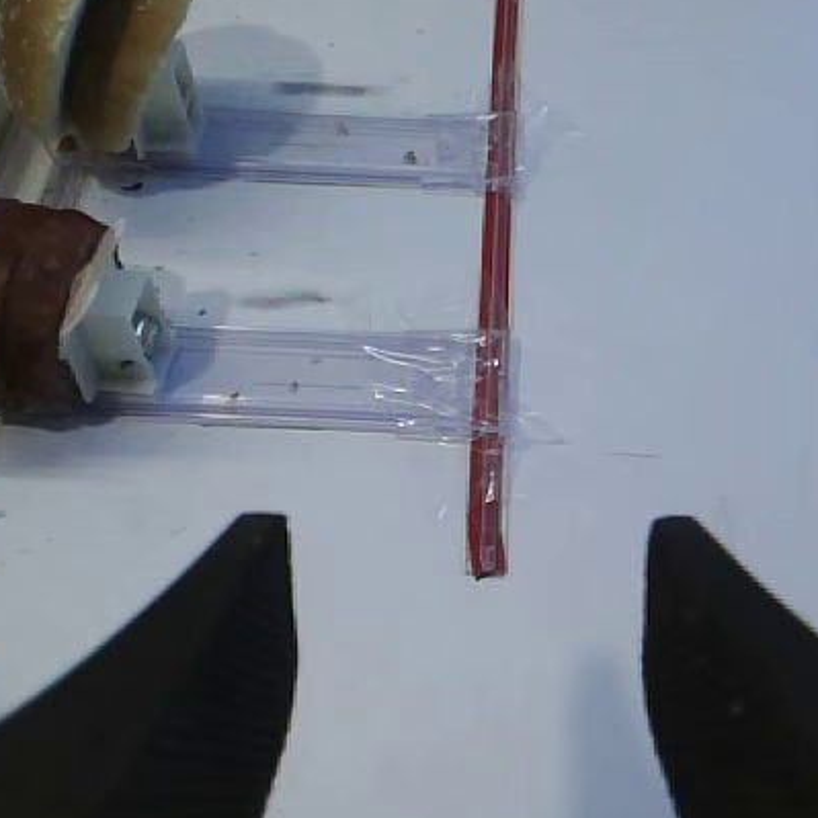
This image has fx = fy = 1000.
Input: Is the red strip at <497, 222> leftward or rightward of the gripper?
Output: Right
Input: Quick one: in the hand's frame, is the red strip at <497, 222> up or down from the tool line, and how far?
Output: Down by 3.2 cm
